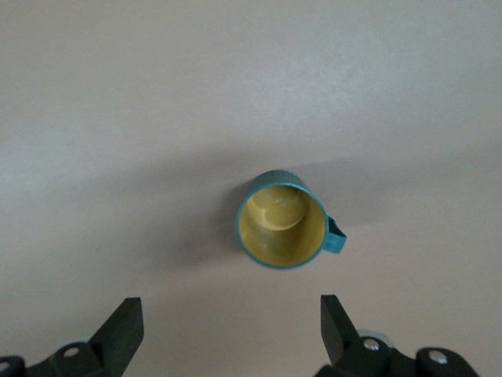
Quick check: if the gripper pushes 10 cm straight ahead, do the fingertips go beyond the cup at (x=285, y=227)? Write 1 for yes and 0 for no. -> 0
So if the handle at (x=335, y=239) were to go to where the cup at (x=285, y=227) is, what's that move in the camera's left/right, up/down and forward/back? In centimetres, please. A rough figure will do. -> 4 cm left / 0 cm up / 7 cm forward
